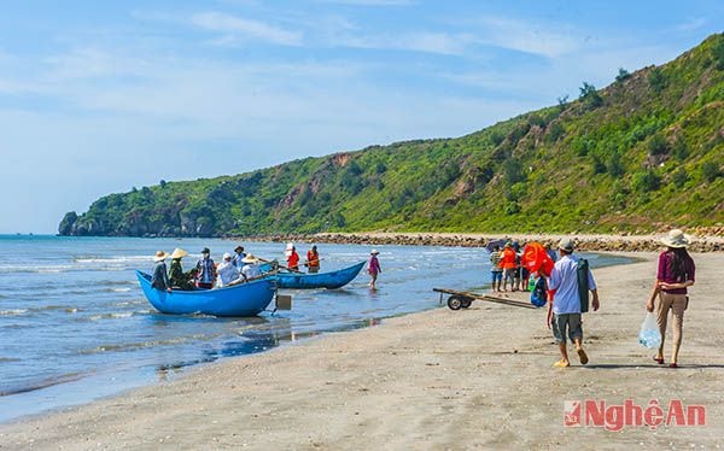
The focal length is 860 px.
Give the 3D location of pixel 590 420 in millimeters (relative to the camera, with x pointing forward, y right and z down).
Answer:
(9289, 2470, 2105)

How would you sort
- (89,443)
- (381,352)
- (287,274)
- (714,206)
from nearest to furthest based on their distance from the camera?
(89,443), (381,352), (287,274), (714,206)

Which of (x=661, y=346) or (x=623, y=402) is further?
(x=661, y=346)

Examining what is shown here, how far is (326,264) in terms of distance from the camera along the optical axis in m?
62.2

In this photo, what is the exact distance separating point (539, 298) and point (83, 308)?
16.5m

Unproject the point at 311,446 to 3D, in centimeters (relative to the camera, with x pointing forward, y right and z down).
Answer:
(854, -50, 220)

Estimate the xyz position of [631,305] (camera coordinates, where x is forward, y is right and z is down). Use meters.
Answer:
(22.45, 7.04, 2.10)

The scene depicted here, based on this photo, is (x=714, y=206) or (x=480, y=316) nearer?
(x=480, y=316)

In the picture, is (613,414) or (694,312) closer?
(613,414)

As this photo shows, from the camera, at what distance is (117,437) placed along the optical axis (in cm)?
940

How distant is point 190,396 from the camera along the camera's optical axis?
11984 mm

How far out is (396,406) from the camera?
10.2 meters

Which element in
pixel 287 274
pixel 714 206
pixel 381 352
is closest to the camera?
pixel 381 352

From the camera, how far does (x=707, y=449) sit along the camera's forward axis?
8.09 m

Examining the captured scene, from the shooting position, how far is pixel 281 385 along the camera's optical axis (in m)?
12.5

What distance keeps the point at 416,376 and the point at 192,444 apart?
14.7 ft

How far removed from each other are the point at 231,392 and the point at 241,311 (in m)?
13.0

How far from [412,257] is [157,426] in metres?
64.3

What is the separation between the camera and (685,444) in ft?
27.2

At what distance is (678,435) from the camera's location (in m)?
8.59

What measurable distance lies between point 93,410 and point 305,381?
3031mm

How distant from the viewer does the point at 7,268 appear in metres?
60.9

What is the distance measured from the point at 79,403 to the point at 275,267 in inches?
638
